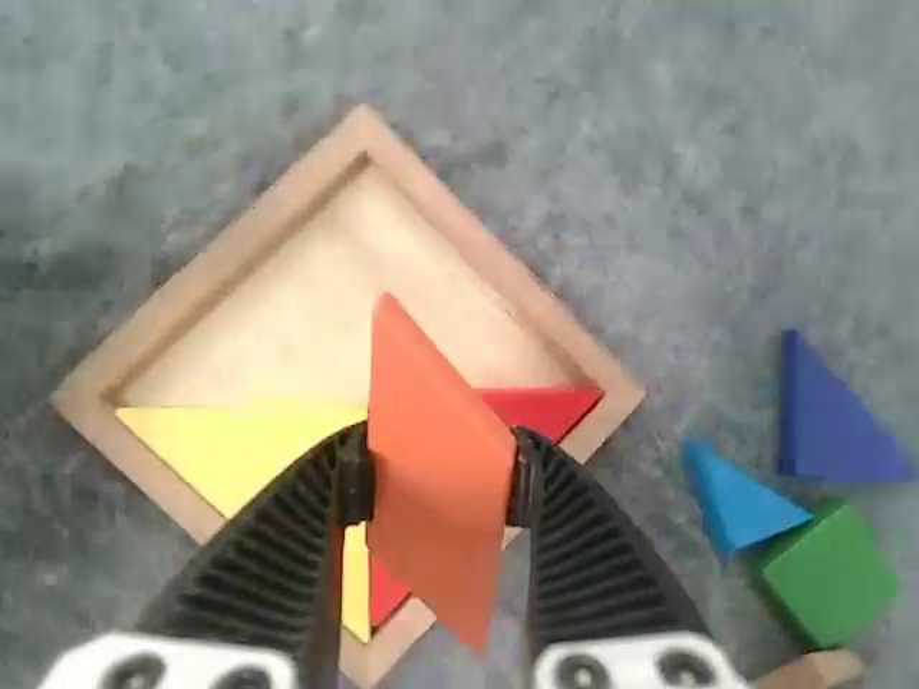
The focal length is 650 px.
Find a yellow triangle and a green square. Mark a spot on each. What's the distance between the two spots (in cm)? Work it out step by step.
Yellow triangle: at (227, 451), depth ≈ 18.3 cm
Green square: at (827, 573), depth ≈ 20.4 cm
Offset across the image ≈ 18.5 cm
Depth offset = 20.4 - 18.3 = 2.1 cm
Total distance = √(offset across the image² + depth offset²) = √(18.5² + 2.1²) = 18.6 cm
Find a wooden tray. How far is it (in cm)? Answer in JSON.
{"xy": [266, 316], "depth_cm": 18.9}
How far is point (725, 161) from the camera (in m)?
0.212
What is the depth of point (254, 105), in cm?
19.3
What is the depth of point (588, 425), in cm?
19.5
